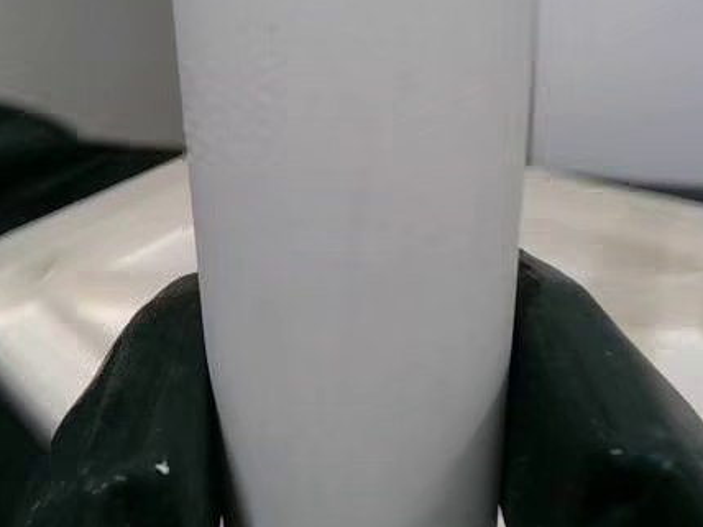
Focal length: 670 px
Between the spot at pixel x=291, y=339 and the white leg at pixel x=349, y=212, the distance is 0.5 inches.
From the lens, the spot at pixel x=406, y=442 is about 2.6 inches away.
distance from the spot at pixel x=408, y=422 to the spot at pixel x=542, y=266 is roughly 1.1 inches
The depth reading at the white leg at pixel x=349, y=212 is 2.3 inches.
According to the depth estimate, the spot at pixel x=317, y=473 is 2.6 inches from the camera.
